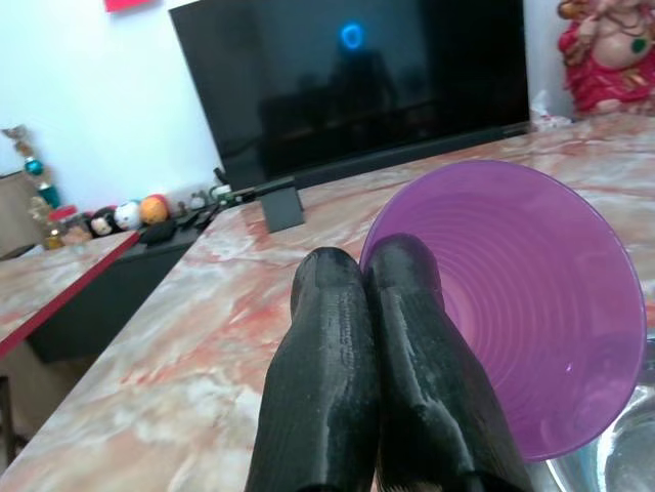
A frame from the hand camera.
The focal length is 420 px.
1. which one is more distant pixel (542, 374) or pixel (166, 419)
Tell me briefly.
When pixel (542, 374) and pixel (166, 419) are compared by camera distance, the farther is pixel (166, 419).
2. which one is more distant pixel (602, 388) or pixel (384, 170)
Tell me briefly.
When pixel (602, 388) and pixel (384, 170) are compared by camera distance, the farther is pixel (384, 170).
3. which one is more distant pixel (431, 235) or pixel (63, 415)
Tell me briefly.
When pixel (431, 235) and pixel (63, 415) are compared by camera distance, the farther is pixel (63, 415).
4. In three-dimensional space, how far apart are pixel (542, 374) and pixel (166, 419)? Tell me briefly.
Pixel (542, 374) and pixel (166, 419) sit about 313 mm from each other.
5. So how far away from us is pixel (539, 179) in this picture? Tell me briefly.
In camera coordinates, pixel (539, 179) has a depth of 116 mm.
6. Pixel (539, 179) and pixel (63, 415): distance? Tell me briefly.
Pixel (63, 415) lies at a distance from pixel (539, 179) of about 446 mm.
